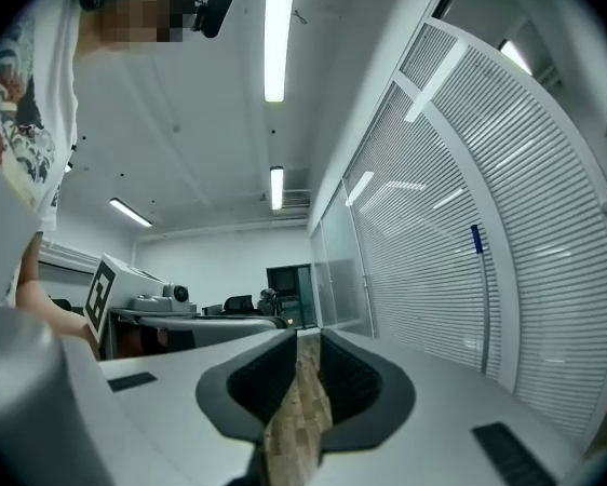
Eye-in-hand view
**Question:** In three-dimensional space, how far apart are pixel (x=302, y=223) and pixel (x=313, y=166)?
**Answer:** 1.55 meters

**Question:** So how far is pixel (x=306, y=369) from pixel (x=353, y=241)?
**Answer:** 1.93 meters

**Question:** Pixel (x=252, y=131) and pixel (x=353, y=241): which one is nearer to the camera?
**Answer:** Pixel (x=353, y=241)

